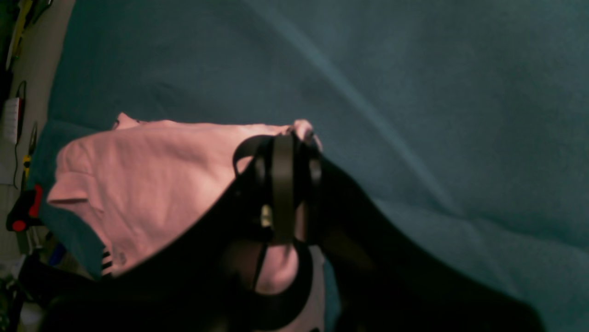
> Tell me the distance from the viewpoint to pixel <543, 247>. [cm] Answer in JSON.
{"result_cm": 10.6}
> How far is it from pixel <560, 211> over to pixel <543, 247> (cm)? Answer in JSON.
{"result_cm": 1.7}
> What distance separates pixel <504, 240> from pixel <461, 219> (cm)? Answer in JSON.
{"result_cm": 1.8}
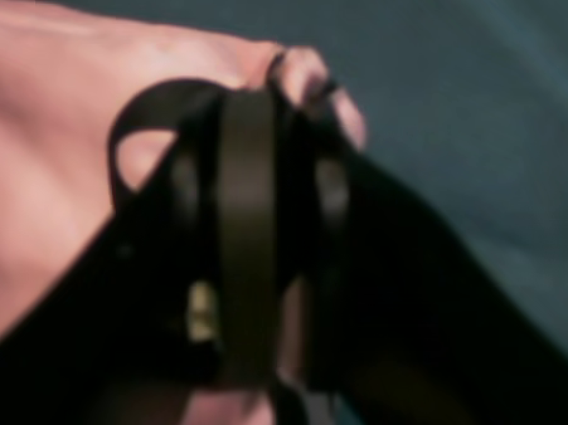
> Tell me the distance from the viewpoint to pixel <544, 294>. [cm] Answer in JSON.
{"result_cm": 13.4}
> How far is it from pixel <448, 179> over to pixel <175, 4> (cm)? Answer in JSON.
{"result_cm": 9.1}
> What distance separates pixel <544, 294> from pixel <329, 22> (cm)? Answer in JSON.
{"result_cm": 7.8}
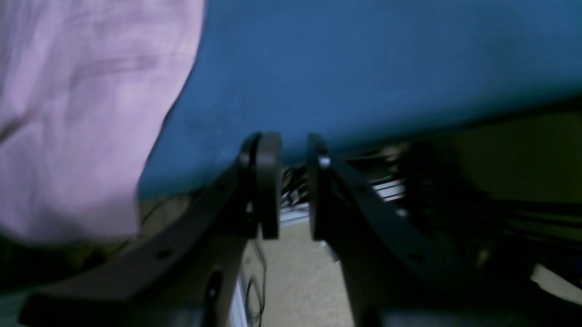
> Tell me the distance from the viewpoint to pixel <363, 68>. [cm] Answer in JSON.
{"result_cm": 22.4}
> How far is it from the T-shirt at <77, 113> over to pixel <248, 129> (cm)? Answer in JSON.
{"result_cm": 18.8}
> What distance separates pixel <344, 64> from pixel <65, 185> (cm)? Answer in JSON.
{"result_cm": 30.6}
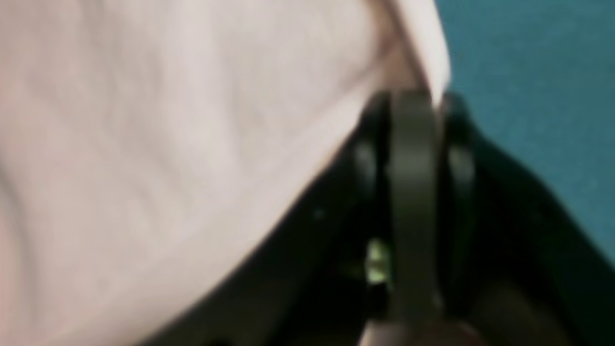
> Tell me the distance from the viewpoint to pixel <566, 344>. [cm] Answer in JSON.
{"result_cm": 5.8}
> How far is it from pixel <594, 331> over to pixel <271, 323> (cm)? Answer in JSON.
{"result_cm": 3.7}
> What distance separates pixel <501, 189> from pixel <566, 344> (cm)? Answer in JSON.
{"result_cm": 3.0}
